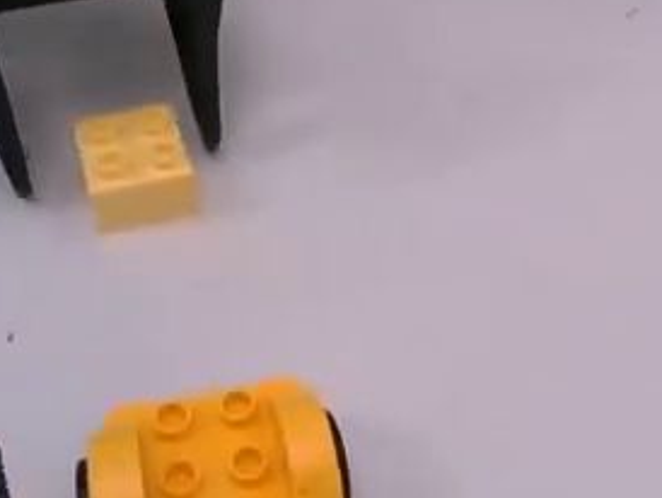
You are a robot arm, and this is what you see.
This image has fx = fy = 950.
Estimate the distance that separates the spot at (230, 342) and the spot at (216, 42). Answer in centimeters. 9.7 centimeters
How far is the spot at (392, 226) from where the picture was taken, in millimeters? 318 millimeters
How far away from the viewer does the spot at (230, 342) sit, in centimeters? 28.6 centimeters
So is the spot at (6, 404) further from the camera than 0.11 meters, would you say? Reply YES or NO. YES
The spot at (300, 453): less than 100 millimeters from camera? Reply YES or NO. NO
